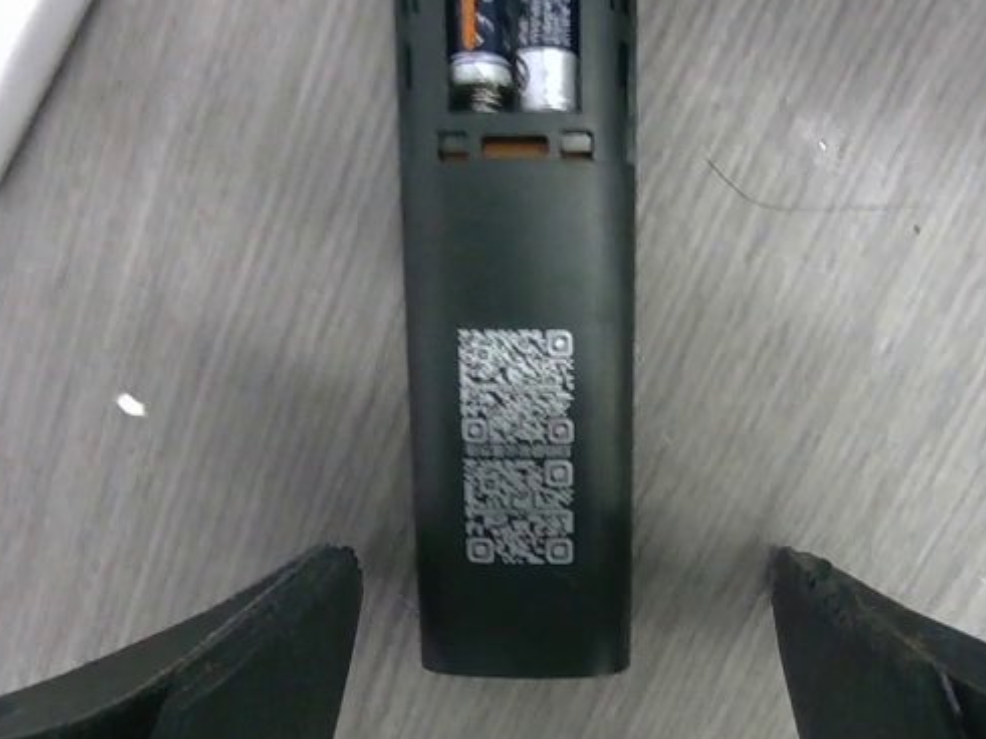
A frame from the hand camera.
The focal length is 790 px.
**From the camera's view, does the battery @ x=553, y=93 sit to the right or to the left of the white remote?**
right

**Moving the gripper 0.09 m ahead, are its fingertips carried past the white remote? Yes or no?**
yes

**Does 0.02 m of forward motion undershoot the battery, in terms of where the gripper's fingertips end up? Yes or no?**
yes

